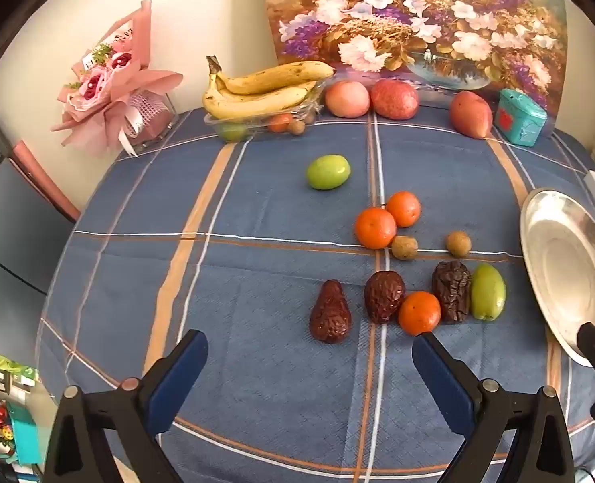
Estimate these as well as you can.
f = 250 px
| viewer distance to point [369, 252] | 236 mm |
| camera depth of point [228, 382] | 193 mm |
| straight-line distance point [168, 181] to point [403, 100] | 403 mm |
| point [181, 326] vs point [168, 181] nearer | Point [181, 326] |
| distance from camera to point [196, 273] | 262 mm |
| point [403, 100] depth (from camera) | 309 mm |
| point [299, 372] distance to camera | 188 mm |
